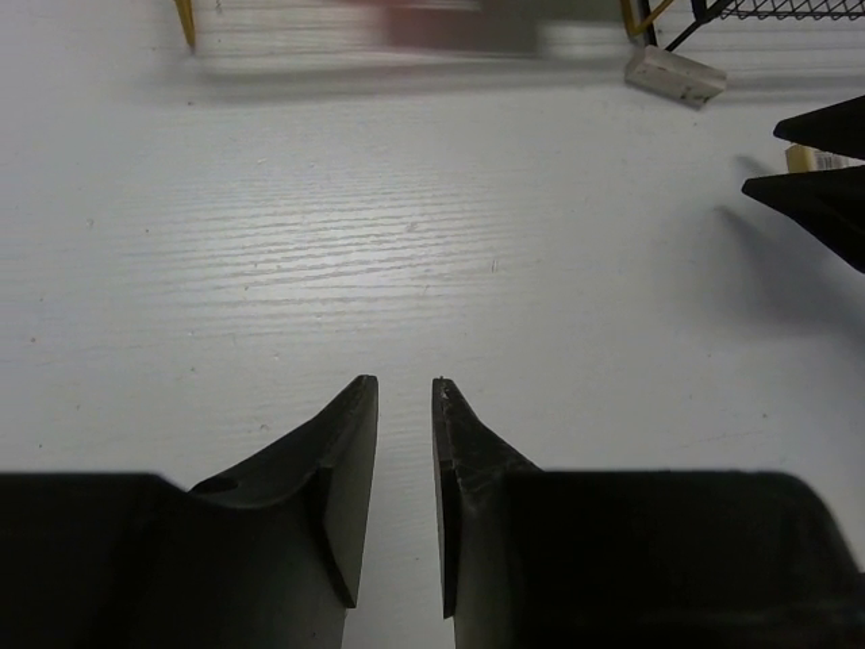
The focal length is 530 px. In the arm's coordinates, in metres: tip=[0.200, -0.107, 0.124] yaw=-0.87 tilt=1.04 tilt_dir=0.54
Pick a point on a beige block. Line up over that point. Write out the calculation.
Beige block: at (676, 75)
Going straight down, the gripper lands at: (353, 393)
Gap right in the picture: about 0.178 m
Gap up in the picture: about 0.180 m
Picture right, in the arm's axes = (cos(yaw), sin(yaw)) = (cos(-0.87), sin(-0.87)) = (0.645, -0.764)
Picture up, in the arm's axes = (-sin(yaw), cos(yaw)) = (0.764, 0.645)
Move = gap right * picture right + gap up * picture up = 0.178 * (0.645, -0.764) + 0.180 * (0.764, 0.645) = (0.252, -0.020) m
New position = tip + move = (0.200, -0.107) + (0.252, -0.020) = (0.452, -0.127) m
Distance to move = sqrt(0.252^2 + (-0.020)^2) = 0.253 m
Lined up already (within 0.02 m)? 0.253 >= 0.02, so no
